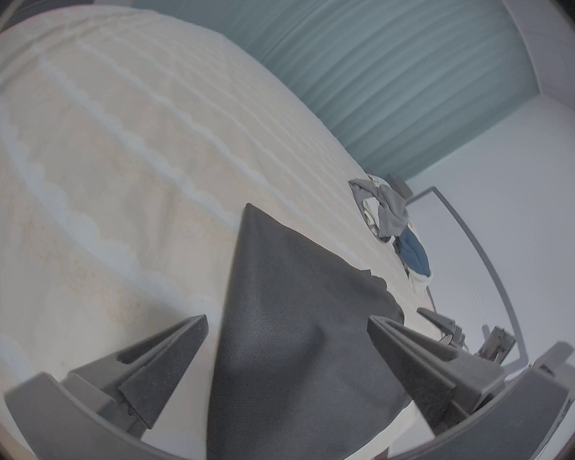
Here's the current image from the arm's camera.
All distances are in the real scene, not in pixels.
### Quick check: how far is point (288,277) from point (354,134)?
160.4cm

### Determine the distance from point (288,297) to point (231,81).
43.7cm

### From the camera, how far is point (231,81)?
30.8cm

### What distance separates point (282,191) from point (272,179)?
2.0cm

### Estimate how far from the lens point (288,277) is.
14.6cm

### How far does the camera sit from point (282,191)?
22.4cm

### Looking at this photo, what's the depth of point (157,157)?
11.6cm

